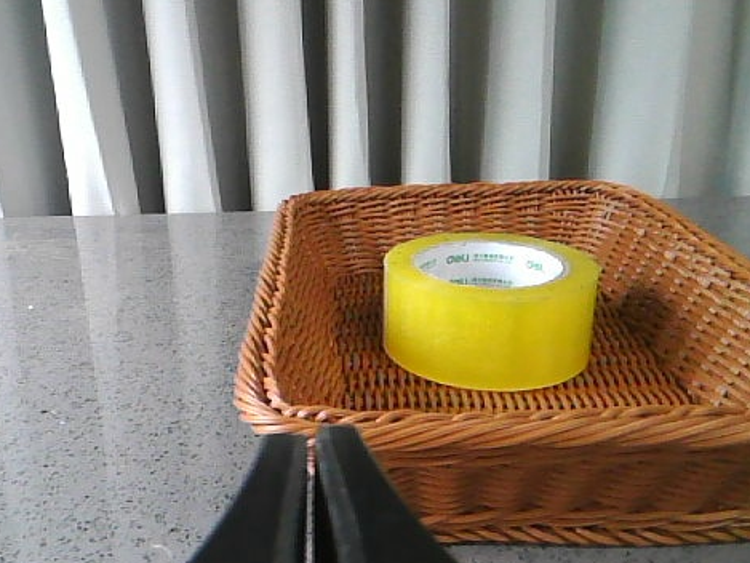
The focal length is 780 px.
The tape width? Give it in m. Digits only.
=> 0.106
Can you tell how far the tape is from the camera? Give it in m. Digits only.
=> 0.376
